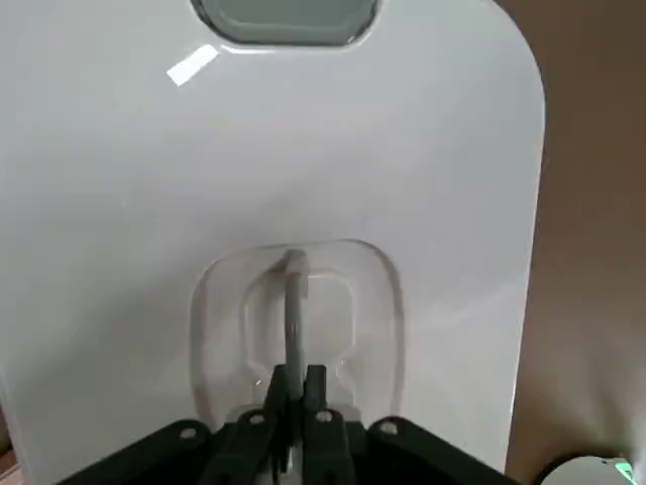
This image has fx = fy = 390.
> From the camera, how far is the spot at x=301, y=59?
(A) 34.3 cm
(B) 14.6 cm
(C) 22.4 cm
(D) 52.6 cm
(B)
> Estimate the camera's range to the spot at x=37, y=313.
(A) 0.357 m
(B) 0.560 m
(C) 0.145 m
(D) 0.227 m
(C)
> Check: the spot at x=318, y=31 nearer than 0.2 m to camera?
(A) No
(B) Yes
(B)
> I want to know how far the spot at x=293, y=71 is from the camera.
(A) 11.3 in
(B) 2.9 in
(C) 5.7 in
(C)
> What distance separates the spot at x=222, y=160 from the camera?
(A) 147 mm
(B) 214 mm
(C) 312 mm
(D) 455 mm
(A)
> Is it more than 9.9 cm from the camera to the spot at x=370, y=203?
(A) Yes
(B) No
(A)
